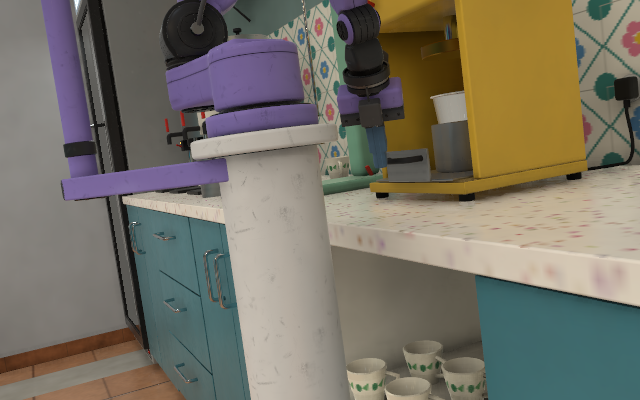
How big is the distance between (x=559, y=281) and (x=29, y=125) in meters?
3.231

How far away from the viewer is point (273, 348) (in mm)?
641

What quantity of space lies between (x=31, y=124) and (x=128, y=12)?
897 millimetres

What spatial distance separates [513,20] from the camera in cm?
90.7

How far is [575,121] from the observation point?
97.0cm

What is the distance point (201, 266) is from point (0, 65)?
85.50 inches

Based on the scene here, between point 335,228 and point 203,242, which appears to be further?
point 203,242

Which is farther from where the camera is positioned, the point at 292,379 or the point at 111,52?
the point at 111,52

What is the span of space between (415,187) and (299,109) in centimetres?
40.3

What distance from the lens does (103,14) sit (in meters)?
2.732

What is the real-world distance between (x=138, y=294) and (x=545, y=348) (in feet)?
8.321

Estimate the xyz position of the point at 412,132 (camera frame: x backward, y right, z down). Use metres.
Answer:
(-1.137, 0.176, -0.129)

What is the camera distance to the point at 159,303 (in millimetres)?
2364

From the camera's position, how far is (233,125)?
2.026 ft

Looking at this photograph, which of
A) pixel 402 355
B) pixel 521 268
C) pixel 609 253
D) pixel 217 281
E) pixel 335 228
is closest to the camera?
pixel 609 253

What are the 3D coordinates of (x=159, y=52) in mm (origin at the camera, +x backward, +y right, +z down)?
(-2834, -763, -701)

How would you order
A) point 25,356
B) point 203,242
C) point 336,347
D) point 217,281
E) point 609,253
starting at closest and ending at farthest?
point 609,253 < point 336,347 < point 217,281 < point 203,242 < point 25,356

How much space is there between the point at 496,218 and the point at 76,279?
305.4cm

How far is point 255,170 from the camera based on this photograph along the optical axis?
2.042ft

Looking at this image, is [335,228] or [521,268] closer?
[521,268]

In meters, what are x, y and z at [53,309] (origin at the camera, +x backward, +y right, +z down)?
(-3.243, -1.450, 0.596)

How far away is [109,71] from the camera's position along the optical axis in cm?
274.9

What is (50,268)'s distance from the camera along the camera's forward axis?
3232mm
